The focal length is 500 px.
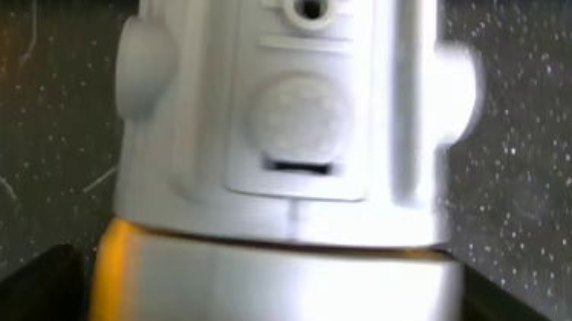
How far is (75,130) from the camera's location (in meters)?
0.125

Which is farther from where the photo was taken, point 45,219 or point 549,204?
point 549,204

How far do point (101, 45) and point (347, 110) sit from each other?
0.083 m

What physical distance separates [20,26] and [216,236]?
93 millimetres

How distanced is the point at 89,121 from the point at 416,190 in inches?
3.43

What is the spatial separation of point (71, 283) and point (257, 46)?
0.161ft

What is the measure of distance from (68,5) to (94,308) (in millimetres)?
88

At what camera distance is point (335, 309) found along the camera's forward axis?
2.93 inches

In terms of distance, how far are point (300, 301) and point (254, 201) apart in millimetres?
16

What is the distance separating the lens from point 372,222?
0.076 m

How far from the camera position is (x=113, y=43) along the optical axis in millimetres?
129

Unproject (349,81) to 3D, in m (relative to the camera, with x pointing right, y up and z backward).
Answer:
(0.009, 0.012, -0.076)

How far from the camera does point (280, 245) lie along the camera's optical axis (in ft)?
0.244

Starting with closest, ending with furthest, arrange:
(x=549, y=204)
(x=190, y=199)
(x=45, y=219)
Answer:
(x=190, y=199)
(x=45, y=219)
(x=549, y=204)

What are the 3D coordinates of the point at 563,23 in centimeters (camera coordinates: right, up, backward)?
(7.9, 4.0, -15.2)

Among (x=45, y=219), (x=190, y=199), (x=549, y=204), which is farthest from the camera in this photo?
(x=549, y=204)

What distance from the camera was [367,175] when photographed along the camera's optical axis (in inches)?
3.02

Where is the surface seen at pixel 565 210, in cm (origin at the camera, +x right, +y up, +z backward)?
(7.4, -1.3, -14.5)

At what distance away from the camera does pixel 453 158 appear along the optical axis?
5.53 inches

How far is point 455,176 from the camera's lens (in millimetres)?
140

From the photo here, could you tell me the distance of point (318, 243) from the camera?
0.075 meters

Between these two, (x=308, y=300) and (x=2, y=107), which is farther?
(x=2, y=107)

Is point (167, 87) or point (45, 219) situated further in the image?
point (45, 219)
